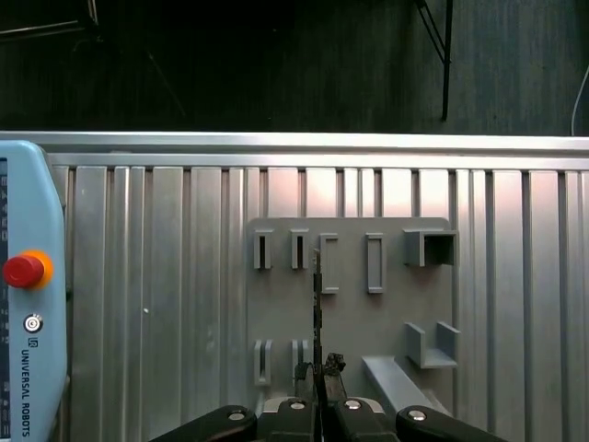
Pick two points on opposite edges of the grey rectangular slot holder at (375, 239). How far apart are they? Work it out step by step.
Real size ≈ 5.9 cm
Edge pixels: (375, 233), (376, 293)
Size in pixels = √((376 - 375)² + (293 - 233)²) = 60 px
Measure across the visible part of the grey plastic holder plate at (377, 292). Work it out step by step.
Real size ≈ 20.7 cm
Edge pixels: (248, 307), (451, 313)
Size in pixels = √((451 - 248)² + (313 - 307)²) = 203 px
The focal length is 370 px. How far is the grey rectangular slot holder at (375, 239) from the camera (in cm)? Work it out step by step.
Depth = focal length × real size / size in pixels = 370 × 5.9 / 60 = 36.4 cm
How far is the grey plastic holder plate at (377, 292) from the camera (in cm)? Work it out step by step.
Depth = focal length × real size / size in pixels = 370 × 20.7 / 203 = 37.7 cm
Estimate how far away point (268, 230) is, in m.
0.368
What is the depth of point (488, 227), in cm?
38.4
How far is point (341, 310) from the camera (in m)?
0.368
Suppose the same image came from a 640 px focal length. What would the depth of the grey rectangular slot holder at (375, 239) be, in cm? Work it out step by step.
Depth = focal length × real size / size in pixels = 640 × 5.9 / 60 = 62.9 cm
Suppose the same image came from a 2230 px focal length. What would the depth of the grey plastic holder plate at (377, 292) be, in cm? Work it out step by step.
Depth = focal length × real size / size in pixels = 2230 × 20.7 / 203 = 227.4 cm
